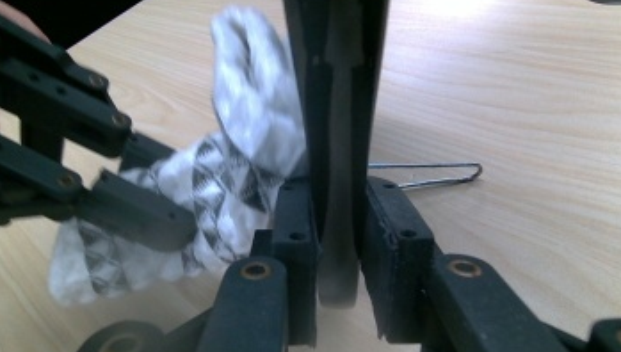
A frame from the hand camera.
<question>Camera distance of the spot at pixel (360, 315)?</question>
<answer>The photo places the spot at pixel (360, 315) at a depth of 180 millimeters.</answer>
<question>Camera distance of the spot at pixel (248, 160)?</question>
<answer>The photo places the spot at pixel (248, 160) at a depth of 131 millimeters.</answer>
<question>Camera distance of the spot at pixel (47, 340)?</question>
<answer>The photo places the spot at pixel (47, 340) at a depth of 211 millimeters.</answer>
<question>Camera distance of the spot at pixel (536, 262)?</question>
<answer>The photo places the spot at pixel (536, 262) at a depth of 179 millimeters.</answer>
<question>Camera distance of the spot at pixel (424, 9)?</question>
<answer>The photo places the spot at pixel (424, 9) at a depth of 351 millimeters.</answer>
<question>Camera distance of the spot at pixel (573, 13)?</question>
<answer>The photo places the spot at pixel (573, 13) at a depth of 295 millimeters.</answer>
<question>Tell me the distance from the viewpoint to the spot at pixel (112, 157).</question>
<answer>The spot at pixel (112, 157) is at a depth of 162 millimeters.</answer>
